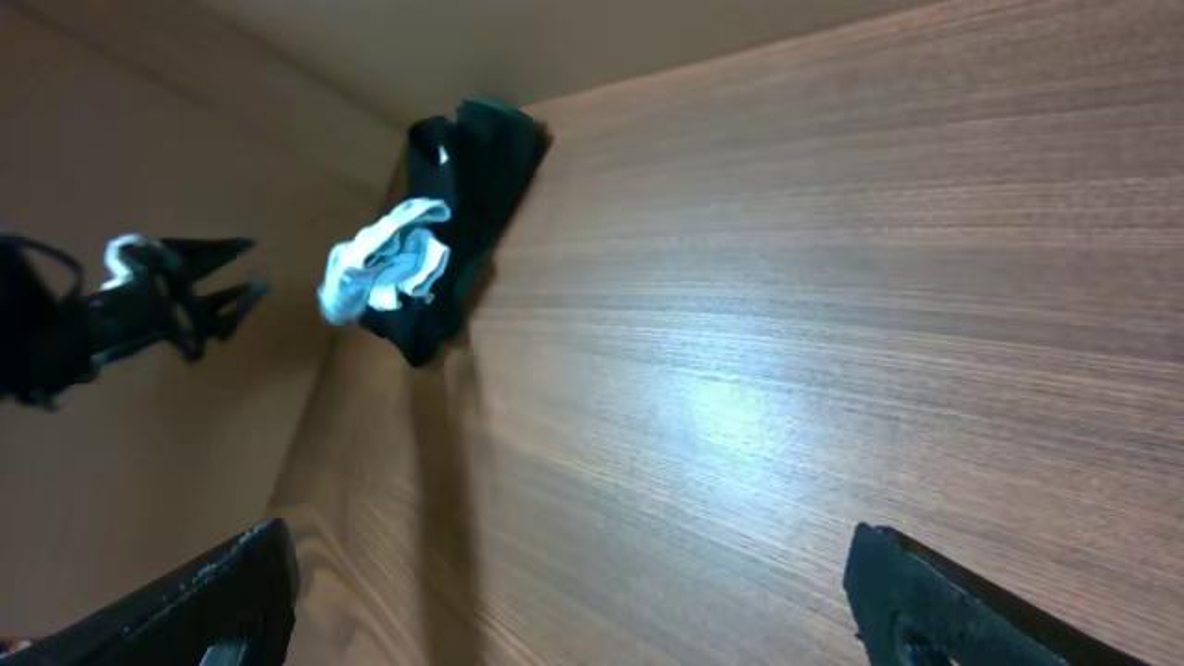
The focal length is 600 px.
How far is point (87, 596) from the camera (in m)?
0.740
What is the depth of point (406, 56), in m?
0.705
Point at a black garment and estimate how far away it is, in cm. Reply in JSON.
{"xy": [494, 141], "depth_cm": 64.4}
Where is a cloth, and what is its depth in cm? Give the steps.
Pixel: (389, 265)
Opposite edges: (374, 224), (400, 307)
Size in pixels = √((400 − 374)² + (307 − 224)²) = 87 px
True size ≈ 9.3 cm
Distance from the camera = focal length × true size / size in pixels = 600 × 9.3 / 87 = 64.1 cm
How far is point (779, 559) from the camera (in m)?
0.350
